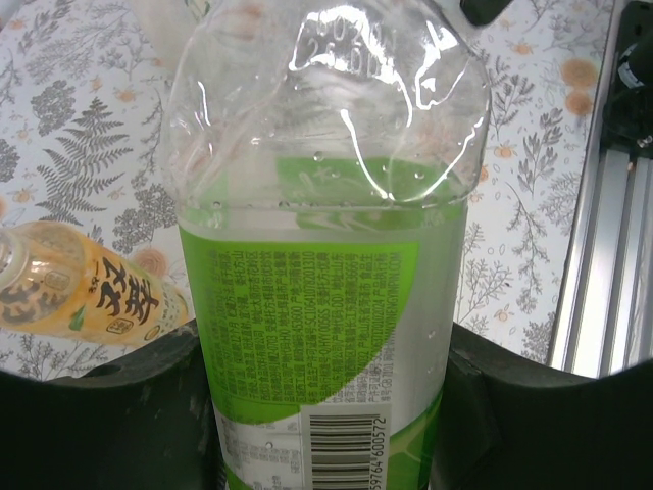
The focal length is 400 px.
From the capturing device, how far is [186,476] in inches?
3.10

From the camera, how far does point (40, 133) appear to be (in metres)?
0.447

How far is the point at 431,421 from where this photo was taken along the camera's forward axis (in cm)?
8.2

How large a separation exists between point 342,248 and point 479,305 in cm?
34.1

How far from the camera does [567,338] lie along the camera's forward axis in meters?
0.354

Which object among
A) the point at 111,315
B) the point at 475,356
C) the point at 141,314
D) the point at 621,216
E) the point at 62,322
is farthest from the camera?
the point at 621,216

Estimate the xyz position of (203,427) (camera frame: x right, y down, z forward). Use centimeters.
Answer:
(-2.6, 3.9, 8.6)

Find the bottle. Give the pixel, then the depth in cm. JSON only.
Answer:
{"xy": [327, 204], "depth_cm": 5.9}

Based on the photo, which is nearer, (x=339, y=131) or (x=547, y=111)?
(x=339, y=131)

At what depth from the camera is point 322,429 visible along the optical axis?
7.5 centimetres

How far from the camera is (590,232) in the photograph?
383mm

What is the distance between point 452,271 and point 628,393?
34mm

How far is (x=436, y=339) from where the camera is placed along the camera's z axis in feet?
0.242

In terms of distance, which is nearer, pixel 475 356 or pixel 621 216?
pixel 475 356

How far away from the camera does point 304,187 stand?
0.060 m

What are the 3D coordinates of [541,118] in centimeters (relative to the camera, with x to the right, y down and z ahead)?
(23.4, -13.6, 42.4)

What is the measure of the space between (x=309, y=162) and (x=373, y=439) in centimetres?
5.3

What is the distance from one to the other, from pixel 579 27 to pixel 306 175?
1.826 feet
